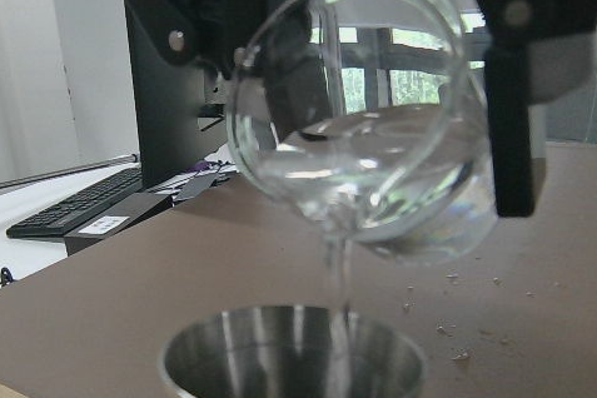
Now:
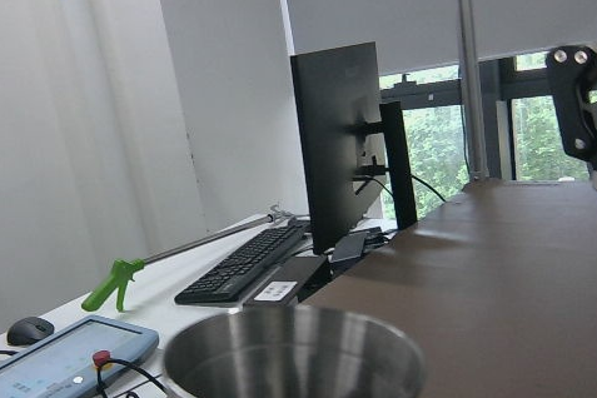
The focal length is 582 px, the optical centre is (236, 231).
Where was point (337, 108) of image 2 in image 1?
hidden
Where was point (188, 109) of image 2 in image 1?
[66, 40]
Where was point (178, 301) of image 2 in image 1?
[9, 234]
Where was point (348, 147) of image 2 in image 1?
[194, 83]
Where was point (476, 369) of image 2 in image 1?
[259, 302]
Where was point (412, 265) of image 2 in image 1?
[247, 204]
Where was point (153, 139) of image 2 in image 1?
[28, 70]
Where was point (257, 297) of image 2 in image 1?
[83, 230]
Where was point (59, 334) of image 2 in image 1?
out of view
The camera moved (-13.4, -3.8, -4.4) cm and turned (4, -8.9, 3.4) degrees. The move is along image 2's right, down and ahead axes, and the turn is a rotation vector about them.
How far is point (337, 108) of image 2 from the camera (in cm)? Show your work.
In image 1: hidden, so can't triangulate
Estimated depth ≈ 100.9 cm
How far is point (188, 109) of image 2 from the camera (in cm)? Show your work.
In image 1: (66, 40)
Lens distortion: small
With the camera's turn undone = (66, 40) rotated by (-4, 8.9, -3.4) degrees = (154, 97)
Shift in x = 154 − 188 = -34 px
Pixels from centre = 154 − 236 = -82 px
Depth = (focal length × move right − pixels from centre × move ahead) / shift = (582 × (-13.4) − (-82) × (-4.4)) / (-34) = (-7798.8 − 360.8) / (-34) = -8159.6 / (-34) = 240.0 cm
